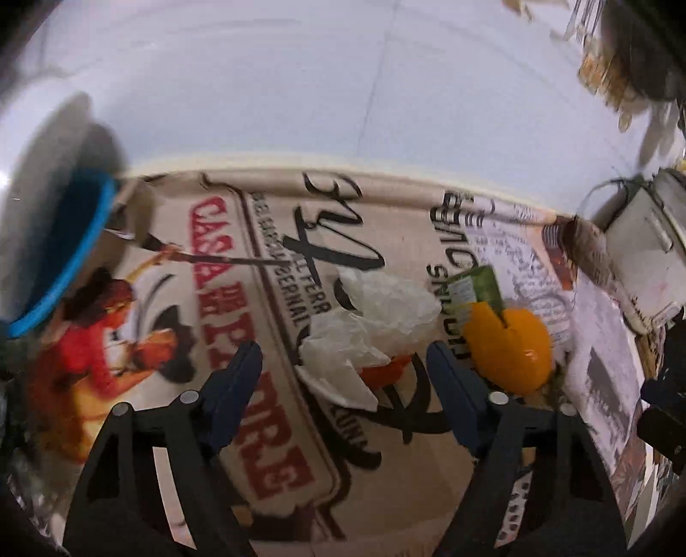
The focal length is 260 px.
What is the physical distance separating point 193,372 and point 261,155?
0.592ft

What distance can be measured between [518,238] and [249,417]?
35.8 centimetres

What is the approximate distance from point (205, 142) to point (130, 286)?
13.5 cm

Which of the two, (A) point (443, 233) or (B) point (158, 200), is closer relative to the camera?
(B) point (158, 200)

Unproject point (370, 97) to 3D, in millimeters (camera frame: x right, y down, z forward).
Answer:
(21, -143, 176)

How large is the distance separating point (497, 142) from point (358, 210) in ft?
0.55

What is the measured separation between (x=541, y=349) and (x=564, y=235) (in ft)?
1.09

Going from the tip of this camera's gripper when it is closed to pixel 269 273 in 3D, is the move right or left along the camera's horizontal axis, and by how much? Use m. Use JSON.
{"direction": "left", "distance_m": 0.056}

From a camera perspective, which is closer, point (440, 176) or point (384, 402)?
point (384, 402)

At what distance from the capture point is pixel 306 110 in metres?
0.18

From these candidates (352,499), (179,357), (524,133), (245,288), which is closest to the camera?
(352,499)

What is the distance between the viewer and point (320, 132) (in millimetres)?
197

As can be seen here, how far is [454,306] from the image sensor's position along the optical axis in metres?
0.19

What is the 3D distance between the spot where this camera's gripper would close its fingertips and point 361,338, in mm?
11

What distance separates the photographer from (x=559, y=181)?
10.24 inches

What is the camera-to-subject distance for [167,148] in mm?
174

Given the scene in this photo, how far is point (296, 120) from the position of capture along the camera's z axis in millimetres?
185

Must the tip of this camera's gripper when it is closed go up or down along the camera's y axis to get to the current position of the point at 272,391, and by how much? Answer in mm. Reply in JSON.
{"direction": "down", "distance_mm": 36}

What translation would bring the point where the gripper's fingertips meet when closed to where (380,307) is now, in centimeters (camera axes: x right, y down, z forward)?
(2.1, -1.7, 1.7)

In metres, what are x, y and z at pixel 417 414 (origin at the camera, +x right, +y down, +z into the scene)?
(0.049, 0.092, 0.153)

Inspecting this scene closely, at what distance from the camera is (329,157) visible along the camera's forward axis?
219 millimetres

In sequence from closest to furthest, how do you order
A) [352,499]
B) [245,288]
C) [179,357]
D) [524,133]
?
[352,499]
[179,357]
[245,288]
[524,133]

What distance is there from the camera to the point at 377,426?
0.14 m

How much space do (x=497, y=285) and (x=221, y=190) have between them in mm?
243

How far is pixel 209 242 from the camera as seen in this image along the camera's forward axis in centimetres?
19.8

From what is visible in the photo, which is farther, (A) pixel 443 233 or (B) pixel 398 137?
(A) pixel 443 233

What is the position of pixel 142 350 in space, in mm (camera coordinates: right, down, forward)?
(-139, 51, 137)
